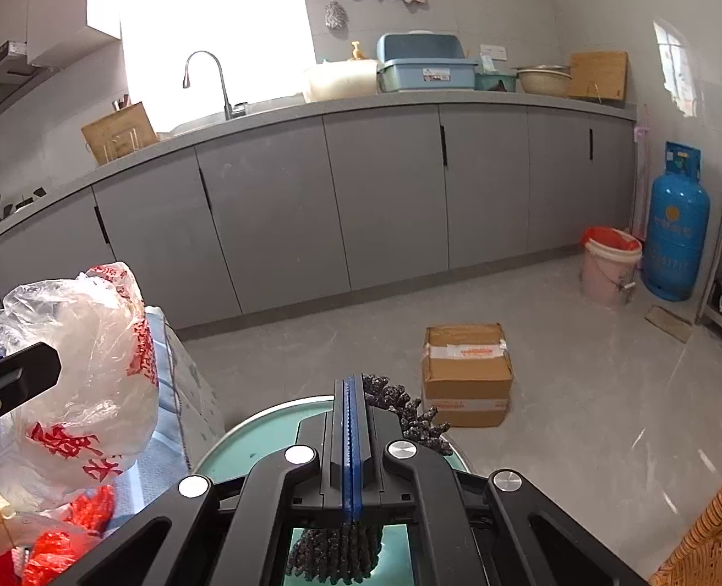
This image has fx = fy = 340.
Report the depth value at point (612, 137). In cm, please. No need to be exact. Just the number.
119
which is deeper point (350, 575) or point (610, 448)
point (610, 448)
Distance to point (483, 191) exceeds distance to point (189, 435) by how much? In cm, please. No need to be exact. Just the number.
88
